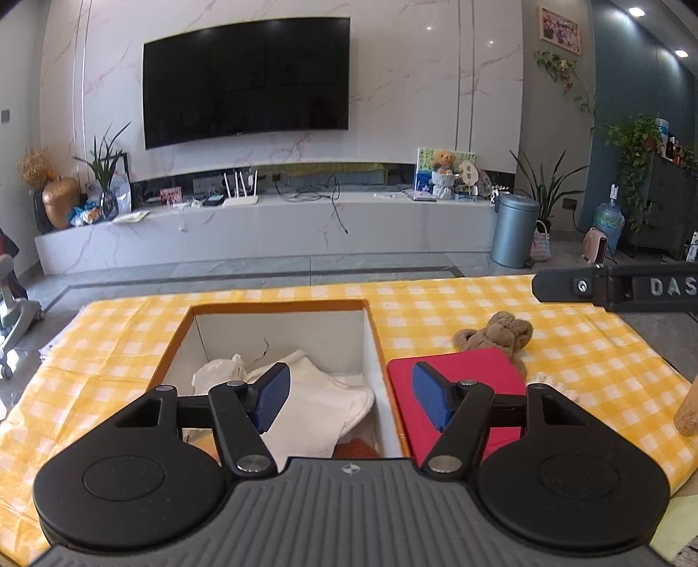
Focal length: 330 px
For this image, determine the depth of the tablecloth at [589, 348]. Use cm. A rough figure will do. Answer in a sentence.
It's about 45 cm away.
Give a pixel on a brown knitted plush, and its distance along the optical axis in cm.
[495, 333], 42 cm
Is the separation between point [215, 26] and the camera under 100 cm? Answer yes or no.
no
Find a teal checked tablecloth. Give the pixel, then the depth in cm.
I don't see a teal checked tablecloth.
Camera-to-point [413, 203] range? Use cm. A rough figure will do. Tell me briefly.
Estimated at 173 cm.
